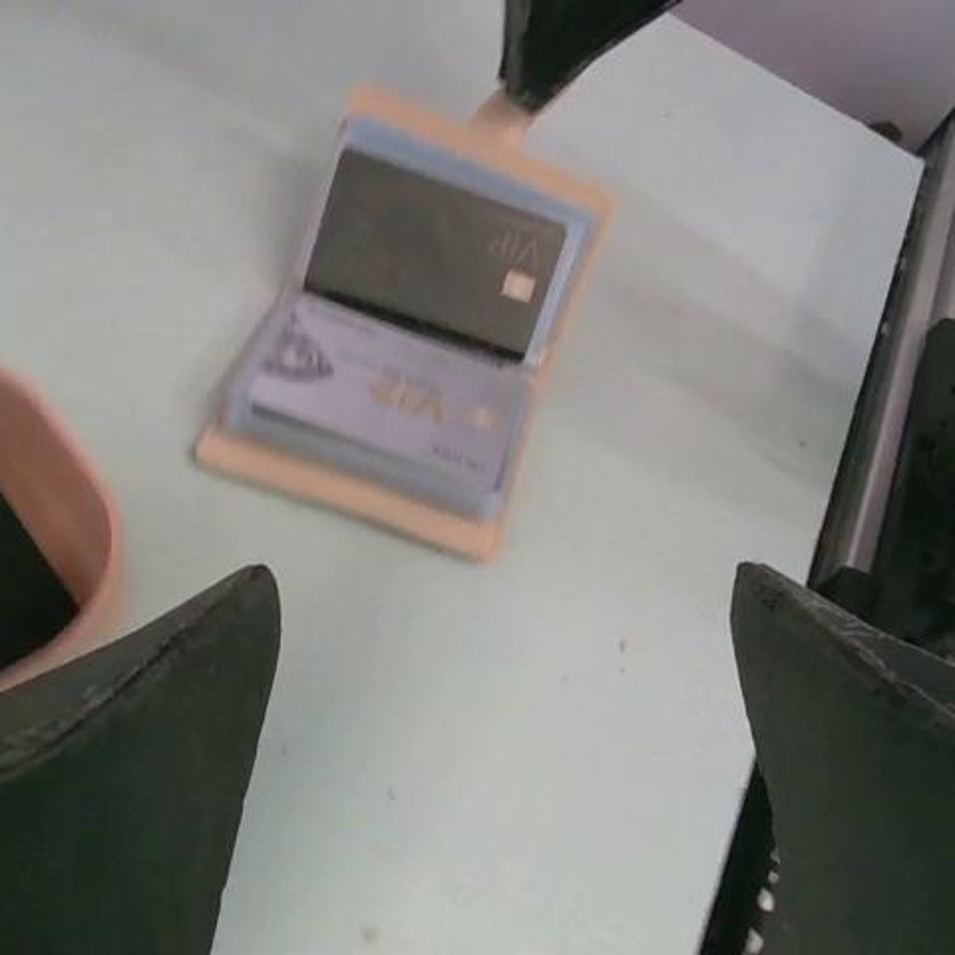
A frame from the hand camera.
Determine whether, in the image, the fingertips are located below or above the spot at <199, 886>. Above
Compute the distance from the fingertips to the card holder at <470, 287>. Around 190mm
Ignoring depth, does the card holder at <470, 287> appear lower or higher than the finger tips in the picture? Higher
